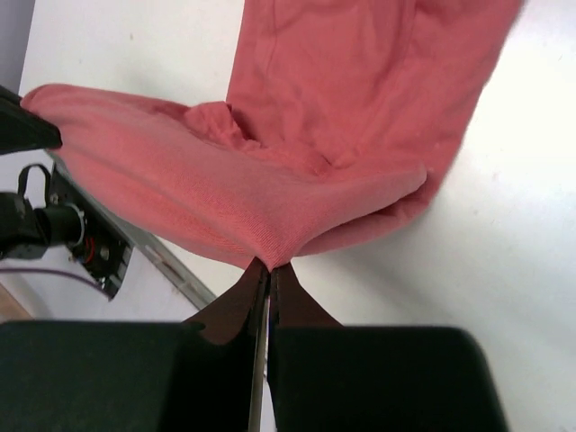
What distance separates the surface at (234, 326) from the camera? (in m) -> 0.073
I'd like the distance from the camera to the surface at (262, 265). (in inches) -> 4.9
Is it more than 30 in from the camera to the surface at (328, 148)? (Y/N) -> N
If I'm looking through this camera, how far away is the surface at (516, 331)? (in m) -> 0.275
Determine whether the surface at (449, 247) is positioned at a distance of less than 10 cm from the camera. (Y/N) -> N
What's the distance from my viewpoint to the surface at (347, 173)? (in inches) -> 12.1
